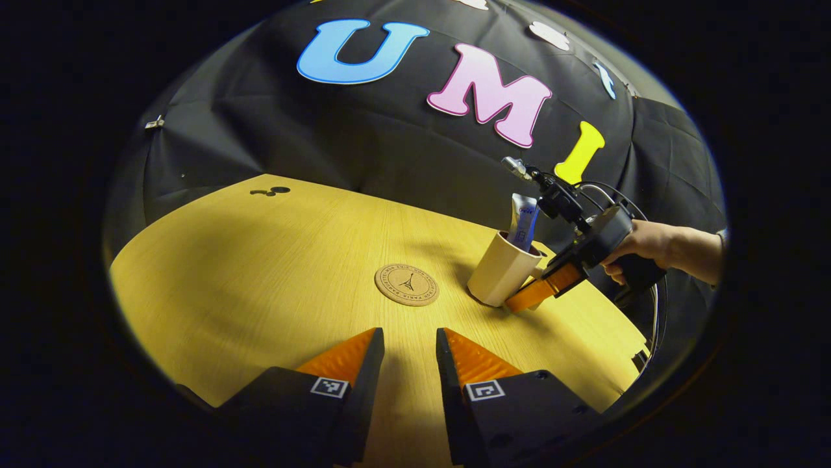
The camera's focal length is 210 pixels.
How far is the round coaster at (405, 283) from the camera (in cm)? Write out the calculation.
Actual span ≈ 8.7 cm
Edges: (376, 273), (436, 297)
Span in pixels = √((436 − 376)² + (297 − 273)²) = 65 px
Depth = focal length × actual span / span in pixels = 210 × 8.7 / 65 = 28.1 cm
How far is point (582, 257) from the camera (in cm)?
18.7
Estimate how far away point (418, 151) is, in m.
0.524
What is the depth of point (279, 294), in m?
0.176
